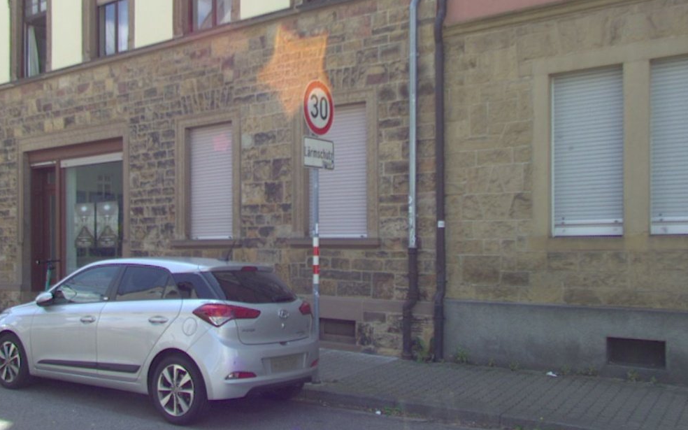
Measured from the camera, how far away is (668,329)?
7869mm

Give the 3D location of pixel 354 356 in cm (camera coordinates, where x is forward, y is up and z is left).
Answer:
(930, -181, -11)

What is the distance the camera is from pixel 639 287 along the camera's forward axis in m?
8.04

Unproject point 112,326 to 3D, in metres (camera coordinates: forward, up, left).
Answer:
(6.38, -1.03, 2.21)

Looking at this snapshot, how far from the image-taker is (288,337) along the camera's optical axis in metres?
6.50

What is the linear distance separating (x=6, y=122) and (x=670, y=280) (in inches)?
475

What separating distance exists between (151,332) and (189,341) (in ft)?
1.50

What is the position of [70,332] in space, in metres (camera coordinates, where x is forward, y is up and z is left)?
(6.67, -1.15, 2.75)

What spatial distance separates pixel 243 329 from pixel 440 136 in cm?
410

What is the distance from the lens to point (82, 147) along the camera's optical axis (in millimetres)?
12606

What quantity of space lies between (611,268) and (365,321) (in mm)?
3004

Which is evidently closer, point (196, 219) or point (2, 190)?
point (196, 219)

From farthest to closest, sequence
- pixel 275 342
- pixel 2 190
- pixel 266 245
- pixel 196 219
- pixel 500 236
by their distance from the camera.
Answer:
pixel 2 190 > pixel 196 219 > pixel 266 245 > pixel 500 236 > pixel 275 342

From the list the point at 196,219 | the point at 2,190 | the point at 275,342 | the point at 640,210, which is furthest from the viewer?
the point at 2,190

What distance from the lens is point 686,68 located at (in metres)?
8.13

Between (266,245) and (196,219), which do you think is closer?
(266,245)

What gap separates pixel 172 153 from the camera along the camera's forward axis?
1131 cm

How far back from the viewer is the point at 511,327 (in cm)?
858

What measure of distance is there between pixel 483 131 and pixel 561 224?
54.5 inches

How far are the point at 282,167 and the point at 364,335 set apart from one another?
2.64 metres

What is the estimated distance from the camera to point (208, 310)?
19.4 ft

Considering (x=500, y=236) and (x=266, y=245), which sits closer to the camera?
(x=500, y=236)

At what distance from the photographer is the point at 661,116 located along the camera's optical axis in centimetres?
821
